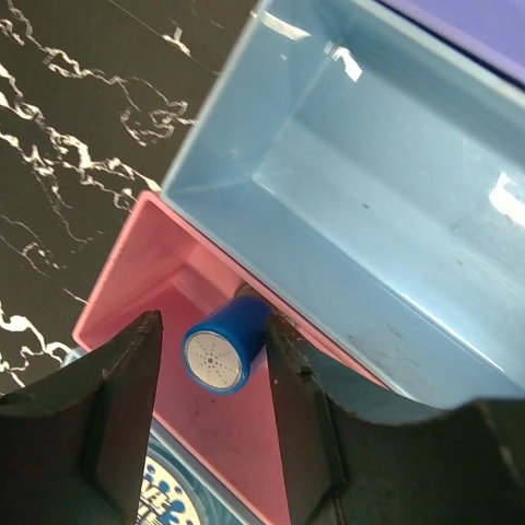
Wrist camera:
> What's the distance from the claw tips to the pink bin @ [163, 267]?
around 5.6 cm
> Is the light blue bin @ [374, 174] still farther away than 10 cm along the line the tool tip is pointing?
no
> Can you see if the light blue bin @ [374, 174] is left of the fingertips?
no
